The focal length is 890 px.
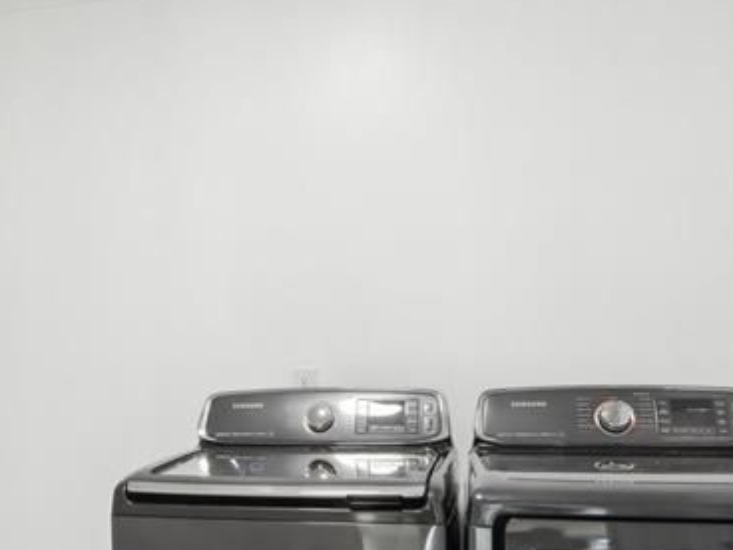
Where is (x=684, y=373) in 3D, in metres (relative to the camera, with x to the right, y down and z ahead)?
(0.76, 0.26, 2.32)

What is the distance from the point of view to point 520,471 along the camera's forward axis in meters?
1.78

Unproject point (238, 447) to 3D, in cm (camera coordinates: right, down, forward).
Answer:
(-33, 44, 217)

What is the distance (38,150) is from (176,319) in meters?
0.67

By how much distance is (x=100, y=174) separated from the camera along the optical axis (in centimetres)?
254

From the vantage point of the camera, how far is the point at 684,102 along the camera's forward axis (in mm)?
2403

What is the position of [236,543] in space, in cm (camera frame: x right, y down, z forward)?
(-25, 50, 158)

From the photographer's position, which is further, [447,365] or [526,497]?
[447,365]

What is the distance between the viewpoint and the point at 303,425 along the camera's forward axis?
2.16 metres

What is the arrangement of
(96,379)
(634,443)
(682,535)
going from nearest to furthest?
1. (682,535)
2. (634,443)
3. (96,379)

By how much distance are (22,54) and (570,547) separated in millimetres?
2066

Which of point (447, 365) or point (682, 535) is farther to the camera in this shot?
point (447, 365)

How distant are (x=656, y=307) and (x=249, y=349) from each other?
3.44 ft

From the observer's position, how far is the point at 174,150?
2.52 meters

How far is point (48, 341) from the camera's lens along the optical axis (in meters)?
2.51

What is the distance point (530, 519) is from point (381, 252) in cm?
104

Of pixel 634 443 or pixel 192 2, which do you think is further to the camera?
pixel 192 2

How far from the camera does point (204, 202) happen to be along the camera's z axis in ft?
8.20

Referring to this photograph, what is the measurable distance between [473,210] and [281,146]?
1.80ft

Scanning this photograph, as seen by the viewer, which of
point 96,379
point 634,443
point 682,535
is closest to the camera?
point 682,535

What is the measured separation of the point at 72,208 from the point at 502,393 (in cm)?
133

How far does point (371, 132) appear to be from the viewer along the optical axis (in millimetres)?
2475

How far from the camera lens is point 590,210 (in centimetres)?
240
